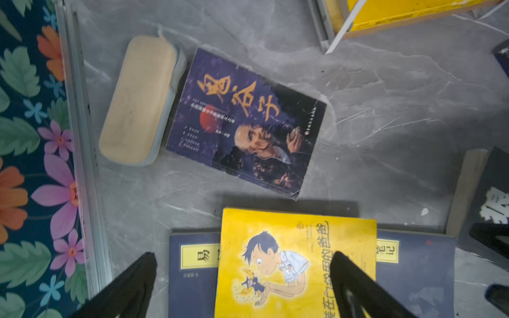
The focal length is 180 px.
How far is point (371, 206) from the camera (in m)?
0.275
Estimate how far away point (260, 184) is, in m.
0.263
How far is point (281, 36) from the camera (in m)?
0.305
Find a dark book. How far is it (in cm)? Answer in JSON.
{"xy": [414, 255], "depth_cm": 25.5}
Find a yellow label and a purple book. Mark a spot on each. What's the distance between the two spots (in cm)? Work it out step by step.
Yellow label: at (198, 255), depth ≈ 25.3 cm
Purple book: at (246, 126), depth ≈ 26.8 cm
Difference in the image plane ≈ 18.7 cm
Depth difference = 26.8 − 25.3 = 1.5 cm
Straight-line distance = √(difference in the image plane² + depth difference²) = √(18.7² + 1.5²) = 18.8 cm
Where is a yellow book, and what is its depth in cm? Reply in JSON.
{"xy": [278, 248], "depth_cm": 23.9}
